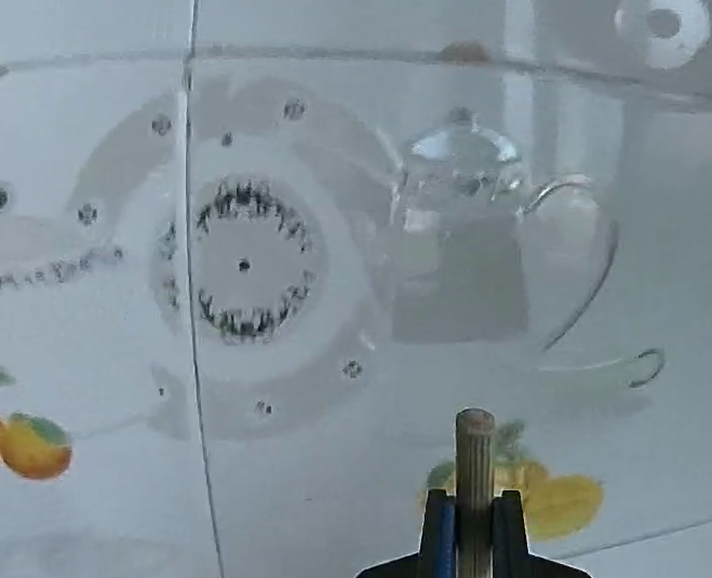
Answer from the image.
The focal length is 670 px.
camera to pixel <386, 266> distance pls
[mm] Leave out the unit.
284
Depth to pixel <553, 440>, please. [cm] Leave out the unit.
31.3
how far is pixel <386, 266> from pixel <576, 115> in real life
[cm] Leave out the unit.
11.4
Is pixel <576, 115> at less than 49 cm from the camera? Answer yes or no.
yes
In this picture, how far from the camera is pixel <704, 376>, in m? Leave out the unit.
0.327
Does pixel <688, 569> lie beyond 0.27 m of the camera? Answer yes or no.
yes
